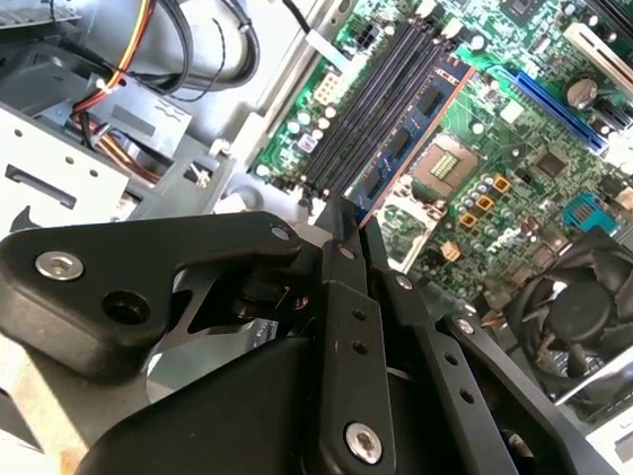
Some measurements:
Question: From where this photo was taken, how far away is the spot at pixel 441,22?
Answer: Depth: 277 millimetres.

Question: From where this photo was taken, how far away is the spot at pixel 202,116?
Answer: Depth: 331 millimetres.

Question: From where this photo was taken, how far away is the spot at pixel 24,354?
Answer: Depth: 67 millimetres.

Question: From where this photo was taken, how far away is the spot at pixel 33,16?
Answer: Depth: 246 millimetres.

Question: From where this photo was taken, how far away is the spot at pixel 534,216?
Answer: Depth: 352 millimetres.

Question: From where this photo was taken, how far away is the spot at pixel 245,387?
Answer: Depth: 72 millimetres.

